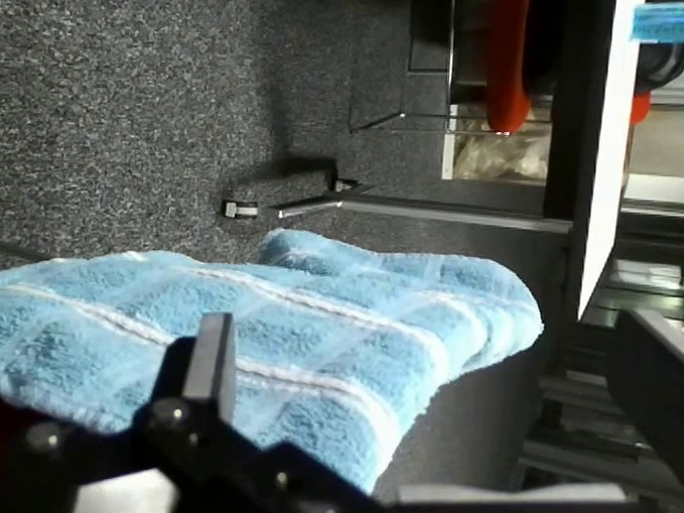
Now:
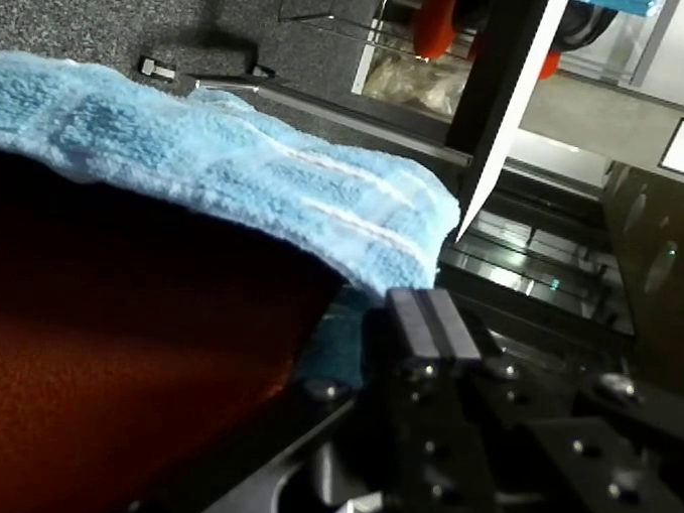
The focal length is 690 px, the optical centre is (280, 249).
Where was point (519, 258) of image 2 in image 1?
[675, 302]
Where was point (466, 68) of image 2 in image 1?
[549, 133]
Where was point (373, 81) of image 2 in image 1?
[461, 163]
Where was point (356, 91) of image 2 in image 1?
[446, 177]
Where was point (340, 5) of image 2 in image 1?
[410, 101]
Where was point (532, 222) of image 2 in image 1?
[679, 260]
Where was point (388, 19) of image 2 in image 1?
[462, 101]
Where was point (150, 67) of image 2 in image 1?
[233, 209]
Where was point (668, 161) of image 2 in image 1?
out of view
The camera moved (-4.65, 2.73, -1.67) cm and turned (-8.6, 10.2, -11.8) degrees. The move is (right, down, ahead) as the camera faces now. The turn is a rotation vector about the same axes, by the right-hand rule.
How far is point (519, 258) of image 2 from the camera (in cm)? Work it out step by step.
Same point in image 1: (675, 302)
Lens distortion: small
With the camera's turn undone = (675, 302) rotated by (8.6, -10.2, 11.8) degrees = (517, 260)
Shift in x = 517 - 519 = -2 px, too small to triangulate
Estimated depth: about 706.5 cm
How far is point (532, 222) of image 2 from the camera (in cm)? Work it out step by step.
Same point in image 1: (679, 260)
Lens distortion: small
With the camera's turn undone = (679, 260) rotated by (8.6, -10.2, 11.8) degrees = (530, 223)
Shift in x = 530 - 532 = -2 px, too small to triangulate
Estimated depth: about 728.1 cm
